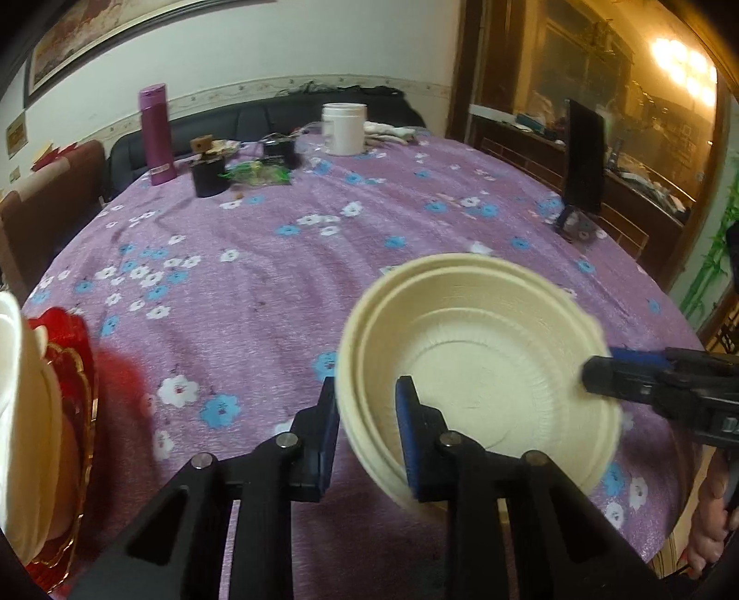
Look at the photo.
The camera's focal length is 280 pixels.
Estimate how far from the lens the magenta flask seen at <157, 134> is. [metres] ~0.36 metres
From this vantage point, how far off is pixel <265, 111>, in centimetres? ~115 centimetres
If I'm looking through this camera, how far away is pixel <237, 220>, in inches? ~11 inches
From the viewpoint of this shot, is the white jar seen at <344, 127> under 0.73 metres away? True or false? True
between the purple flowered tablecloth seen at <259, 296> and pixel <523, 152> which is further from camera Pixel <523, 152>
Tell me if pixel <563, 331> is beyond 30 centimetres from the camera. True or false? False
